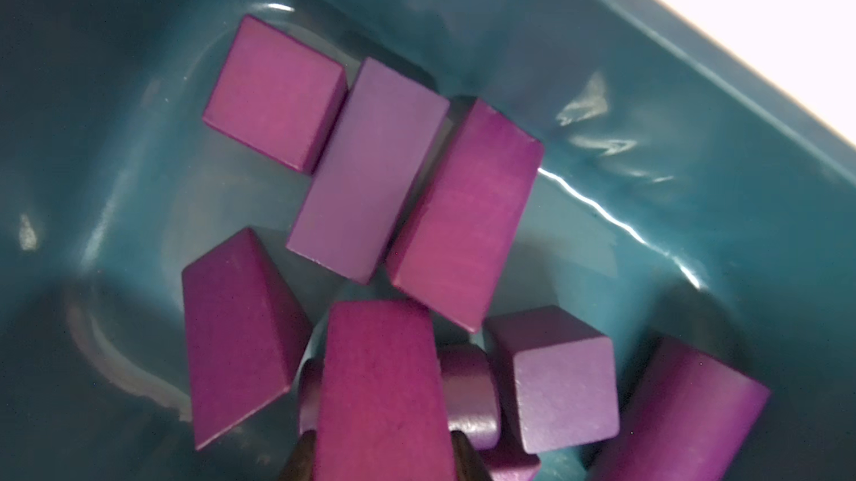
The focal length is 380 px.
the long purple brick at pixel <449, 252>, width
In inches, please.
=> About 1.2 in across.
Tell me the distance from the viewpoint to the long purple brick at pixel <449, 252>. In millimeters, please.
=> I'd estimate 117 mm.
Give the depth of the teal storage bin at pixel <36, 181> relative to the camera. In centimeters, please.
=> 10.4 cm from the camera.
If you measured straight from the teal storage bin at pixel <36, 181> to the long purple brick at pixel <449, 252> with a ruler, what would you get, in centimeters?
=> It comes to 11.7 cm.
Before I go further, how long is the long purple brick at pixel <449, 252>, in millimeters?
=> 60 mm.
